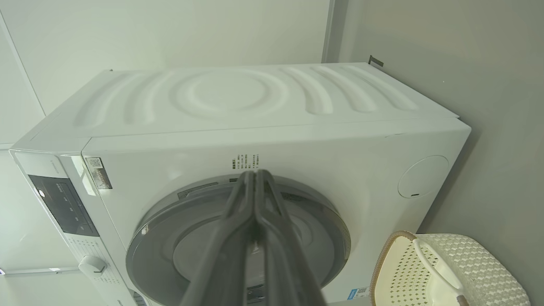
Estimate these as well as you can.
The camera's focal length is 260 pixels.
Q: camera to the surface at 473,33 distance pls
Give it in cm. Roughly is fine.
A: approximately 48 centimetres
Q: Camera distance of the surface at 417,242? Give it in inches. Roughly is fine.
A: approximately 19 inches
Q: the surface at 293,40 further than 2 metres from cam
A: no
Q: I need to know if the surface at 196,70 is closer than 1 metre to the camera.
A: yes
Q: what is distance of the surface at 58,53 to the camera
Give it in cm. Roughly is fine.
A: approximately 82 centimetres
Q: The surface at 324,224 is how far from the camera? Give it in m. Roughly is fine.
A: approximately 0.49 metres
